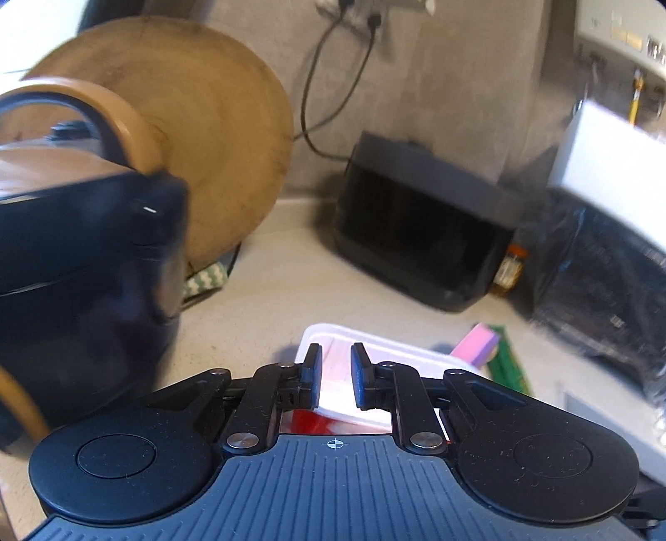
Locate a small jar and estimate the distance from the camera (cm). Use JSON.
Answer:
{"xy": [510, 266], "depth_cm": 57.6}

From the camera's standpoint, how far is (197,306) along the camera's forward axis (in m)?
0.33

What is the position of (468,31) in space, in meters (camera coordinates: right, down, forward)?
(0.336, -0.617, 0.547)

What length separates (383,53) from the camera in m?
0.57

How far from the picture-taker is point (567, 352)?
0.47 metres

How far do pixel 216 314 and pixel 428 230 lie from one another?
0.31 m

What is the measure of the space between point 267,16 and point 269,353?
48.2cm

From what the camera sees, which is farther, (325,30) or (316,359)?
(325,30)

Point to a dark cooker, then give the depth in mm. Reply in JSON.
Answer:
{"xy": [83, 258], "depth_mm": 92}

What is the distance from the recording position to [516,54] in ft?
1.64

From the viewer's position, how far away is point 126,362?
0.13 meters

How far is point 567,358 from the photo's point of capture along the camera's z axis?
450 mm

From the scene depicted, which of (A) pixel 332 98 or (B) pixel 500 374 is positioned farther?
(A) pixel 332 98

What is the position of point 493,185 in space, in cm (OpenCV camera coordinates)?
(22.7, -12.9, 39.3)

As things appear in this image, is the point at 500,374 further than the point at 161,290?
Yes

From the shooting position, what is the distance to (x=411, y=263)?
468 mm

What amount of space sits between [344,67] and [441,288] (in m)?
0.46

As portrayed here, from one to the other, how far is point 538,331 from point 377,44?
69.4 centimetres

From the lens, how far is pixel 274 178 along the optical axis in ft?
1.22
